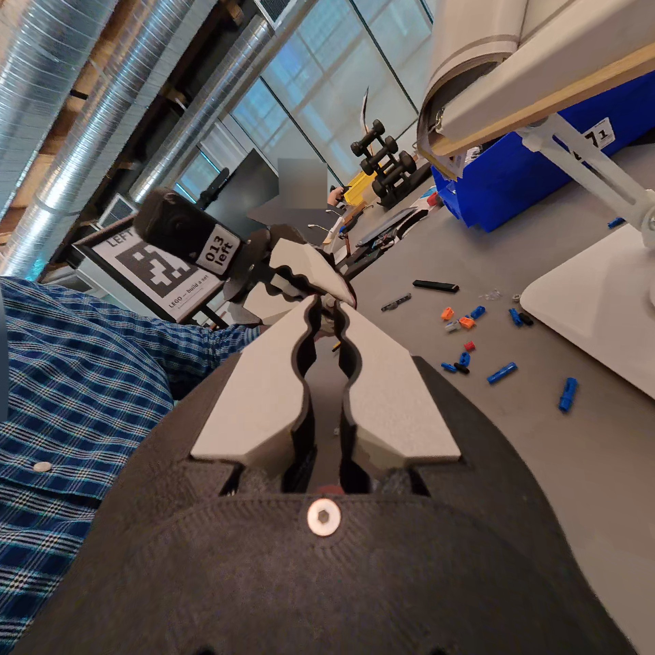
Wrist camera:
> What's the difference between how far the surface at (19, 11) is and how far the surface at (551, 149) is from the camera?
156.6 centimetres
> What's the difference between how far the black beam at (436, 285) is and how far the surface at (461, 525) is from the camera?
34.1 centimetres
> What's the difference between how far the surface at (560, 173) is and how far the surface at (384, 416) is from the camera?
27.8 centimetres
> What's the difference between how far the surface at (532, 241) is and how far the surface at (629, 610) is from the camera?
21.4 centimetres
